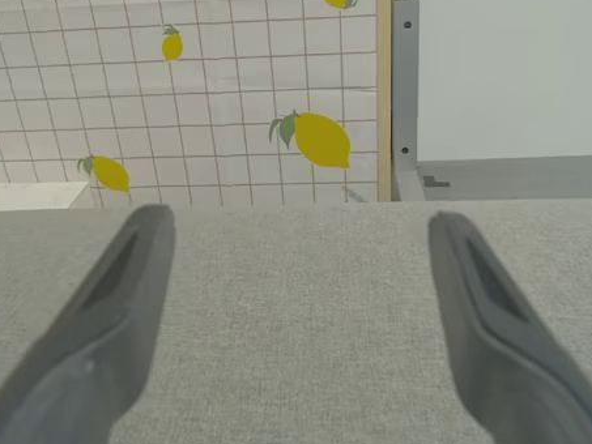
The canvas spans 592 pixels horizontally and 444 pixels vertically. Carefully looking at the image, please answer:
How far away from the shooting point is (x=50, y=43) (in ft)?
2.925

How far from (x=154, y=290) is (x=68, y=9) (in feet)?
2.871

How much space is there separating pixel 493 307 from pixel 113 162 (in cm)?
95.2

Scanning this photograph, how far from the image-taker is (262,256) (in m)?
0.393

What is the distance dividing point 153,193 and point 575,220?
0.708 meters

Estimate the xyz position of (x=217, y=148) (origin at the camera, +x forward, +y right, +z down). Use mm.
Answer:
(956, -116, -110)

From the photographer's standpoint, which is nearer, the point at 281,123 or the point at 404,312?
the point at 404,312

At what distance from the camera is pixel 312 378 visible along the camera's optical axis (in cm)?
29.7

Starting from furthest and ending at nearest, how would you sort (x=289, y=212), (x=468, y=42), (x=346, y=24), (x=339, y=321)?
1. (x=468, y=42)
2. (x=346, y=24)
3. (x=289, y=212)
4. (x=339, y=321)

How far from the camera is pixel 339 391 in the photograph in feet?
0.947

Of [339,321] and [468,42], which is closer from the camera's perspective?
[339,321]

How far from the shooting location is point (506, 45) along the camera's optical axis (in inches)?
39.50

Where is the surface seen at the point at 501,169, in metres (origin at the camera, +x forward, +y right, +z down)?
(1.129, 0.357, -0.092)

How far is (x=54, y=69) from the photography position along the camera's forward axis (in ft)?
2.987

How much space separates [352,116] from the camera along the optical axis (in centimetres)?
91.4

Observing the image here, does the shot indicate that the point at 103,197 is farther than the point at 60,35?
Yes

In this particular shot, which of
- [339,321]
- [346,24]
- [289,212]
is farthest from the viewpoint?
[346,24]

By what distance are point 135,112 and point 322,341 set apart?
2.301ft

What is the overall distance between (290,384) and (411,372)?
5.4cm

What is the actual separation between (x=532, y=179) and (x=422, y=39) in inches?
12.81

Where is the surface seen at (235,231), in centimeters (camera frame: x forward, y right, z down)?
(42.6, -3.9, 0.6)

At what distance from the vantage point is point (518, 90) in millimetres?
1041

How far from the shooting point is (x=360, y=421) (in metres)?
0.274
